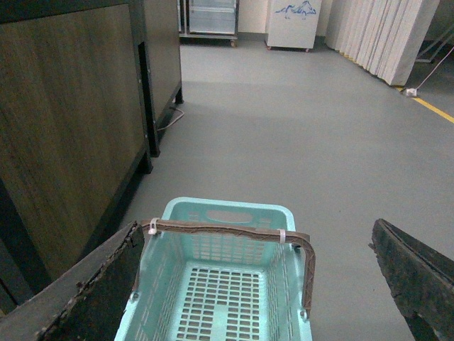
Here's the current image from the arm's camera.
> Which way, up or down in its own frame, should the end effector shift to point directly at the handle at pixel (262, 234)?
Down
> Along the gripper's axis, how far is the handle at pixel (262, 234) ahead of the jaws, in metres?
Roughly 0.243 metres
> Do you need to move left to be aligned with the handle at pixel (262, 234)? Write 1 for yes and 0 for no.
0
